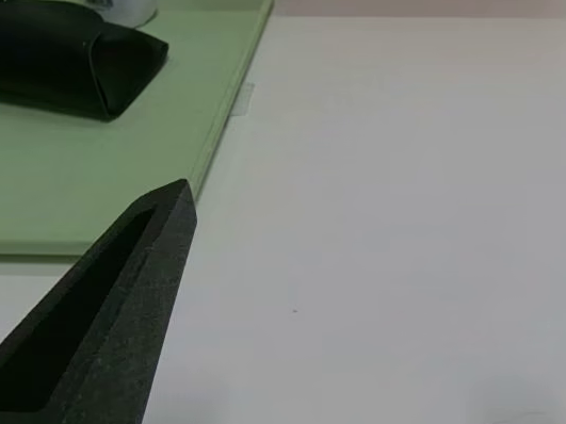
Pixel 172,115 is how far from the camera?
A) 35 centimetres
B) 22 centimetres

A) 35 centimetres

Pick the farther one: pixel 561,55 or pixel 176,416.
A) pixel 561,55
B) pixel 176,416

A) pixel 561,55

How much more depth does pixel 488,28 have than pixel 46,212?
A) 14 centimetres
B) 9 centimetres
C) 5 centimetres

B) 9 centimetres

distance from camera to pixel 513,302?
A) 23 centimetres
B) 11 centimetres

A) 23 centimetres

